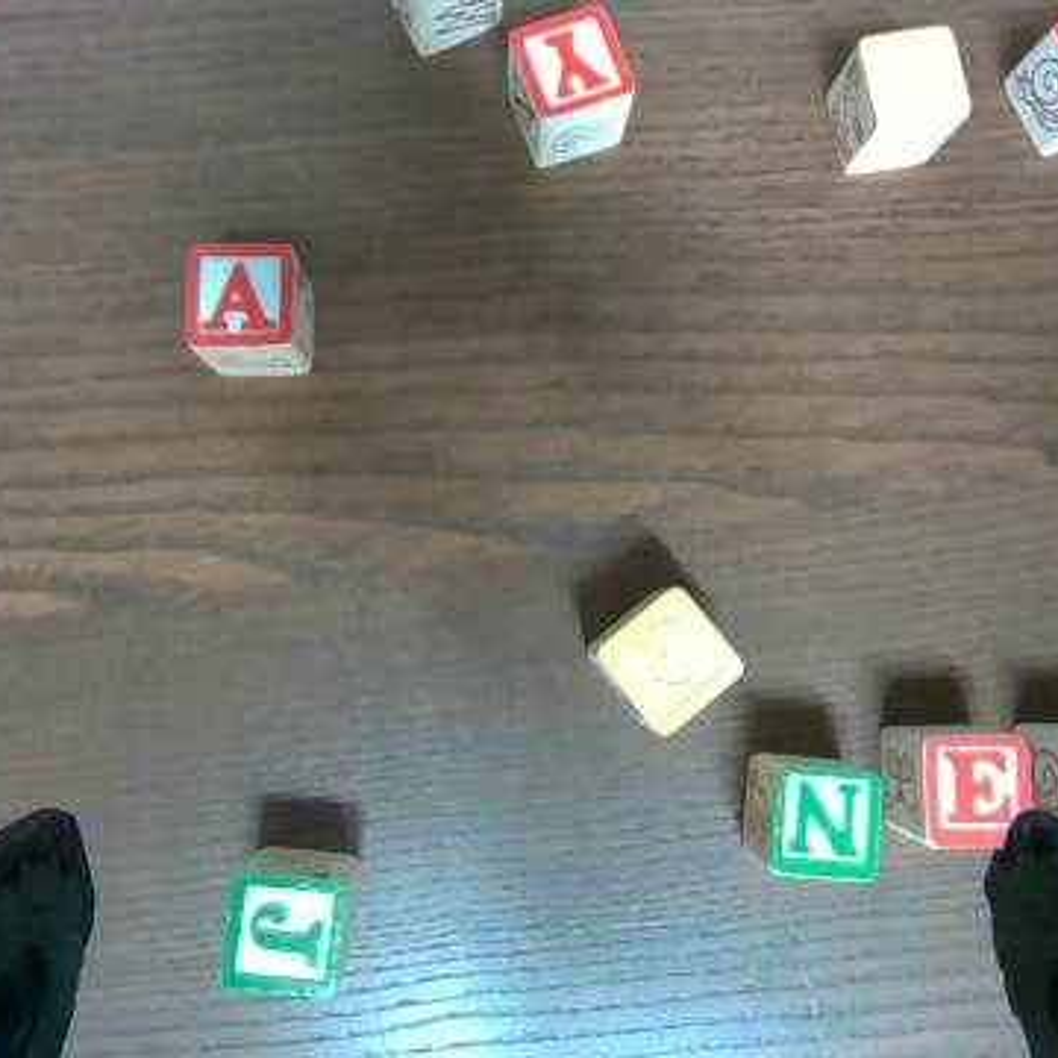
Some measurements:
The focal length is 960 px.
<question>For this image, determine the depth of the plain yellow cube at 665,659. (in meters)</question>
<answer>0.260 m</answer>
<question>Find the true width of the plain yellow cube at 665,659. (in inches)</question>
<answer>1.3 in</answer>
